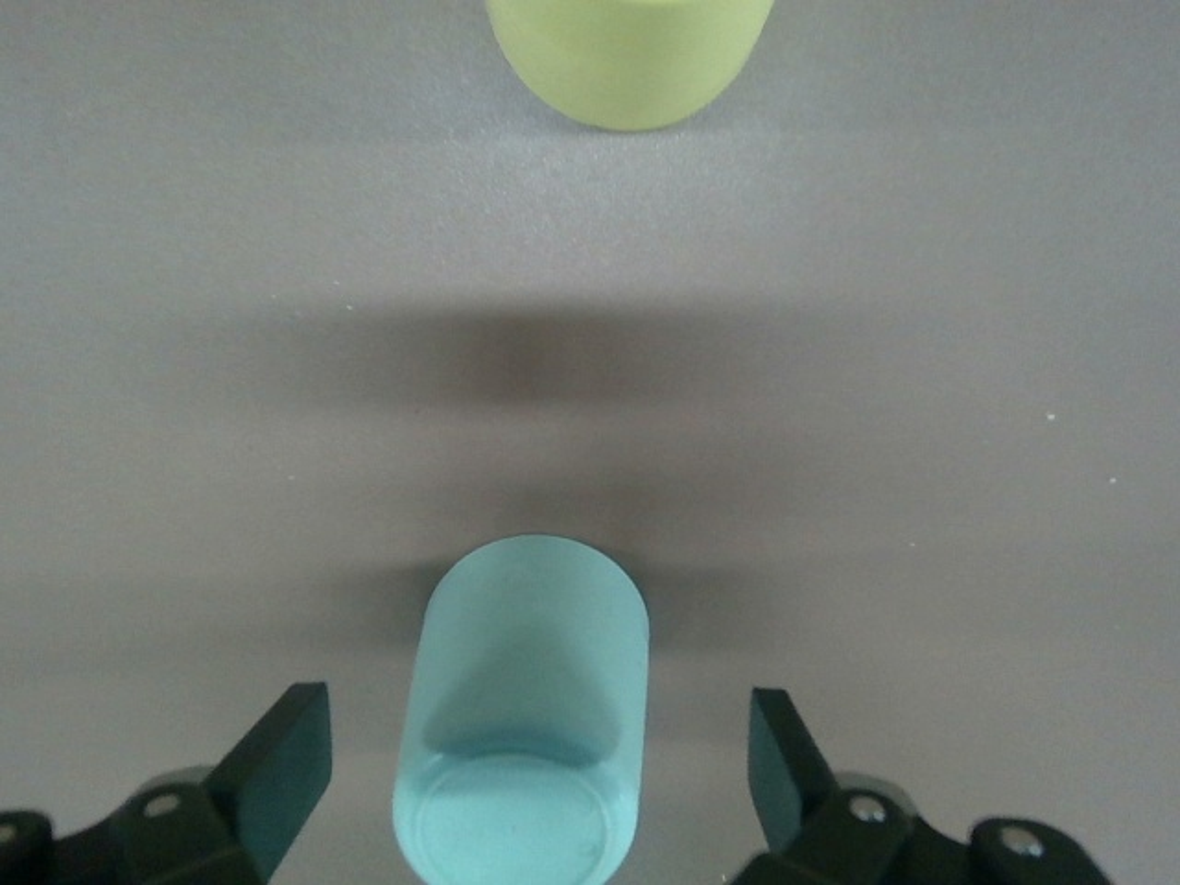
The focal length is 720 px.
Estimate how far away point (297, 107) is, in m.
0.193
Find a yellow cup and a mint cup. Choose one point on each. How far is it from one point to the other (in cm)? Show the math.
Yellow cup: at (627, 56), depth: about 15.0 cm
Mint cup: at (537, 701), depth: about 16.1 cm
Difference in the image plane: about 14.2 cm
Depth difference = 16.1 - 15.0 = 1.1 cm
Distance = sqrt(difference in the image plane^2 + depth difference^2) = sqrt(14.2^2 + 1.1^2) = 14.2 cm
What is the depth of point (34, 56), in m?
0.188
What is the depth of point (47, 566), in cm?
22.7
